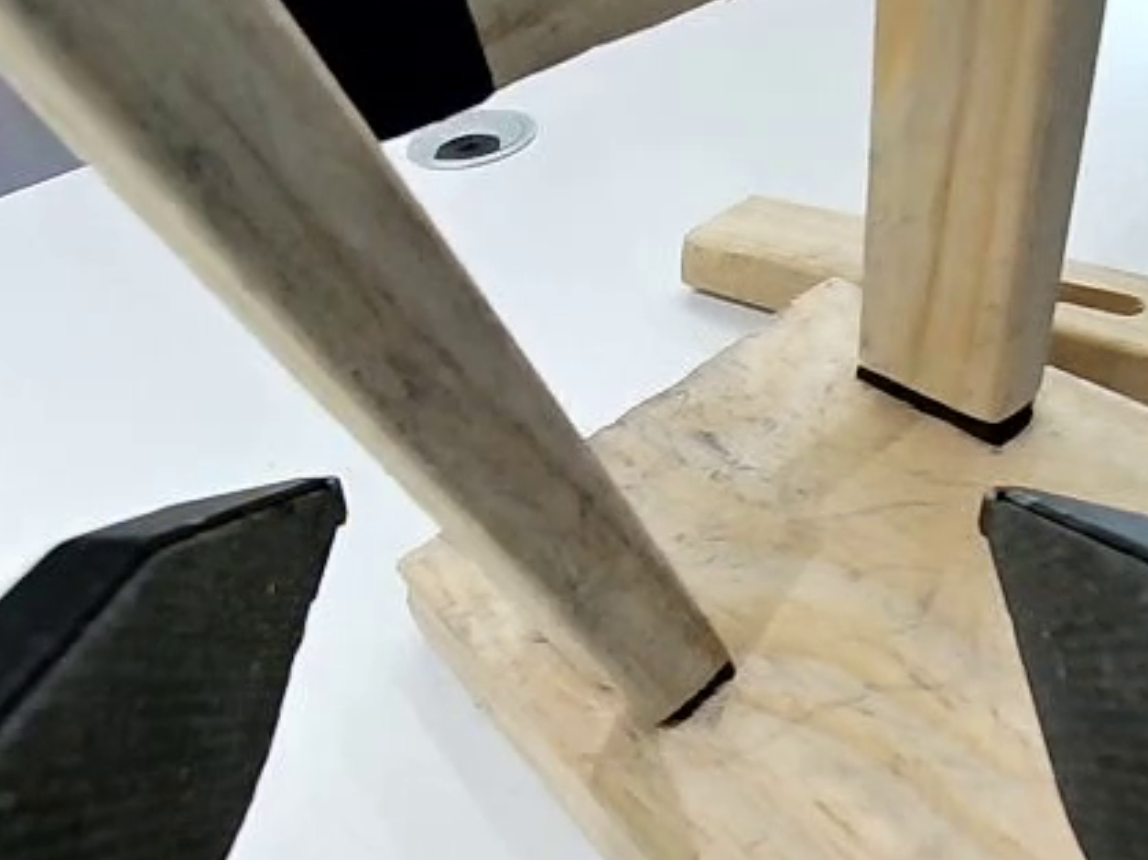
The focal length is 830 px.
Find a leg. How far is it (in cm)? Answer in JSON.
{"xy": [990, 4], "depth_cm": 13.8}
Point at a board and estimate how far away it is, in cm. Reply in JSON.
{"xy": [850, 836], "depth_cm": 12.5}
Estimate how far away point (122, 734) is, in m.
0.06
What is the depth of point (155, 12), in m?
0.07
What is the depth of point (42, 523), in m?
0.24
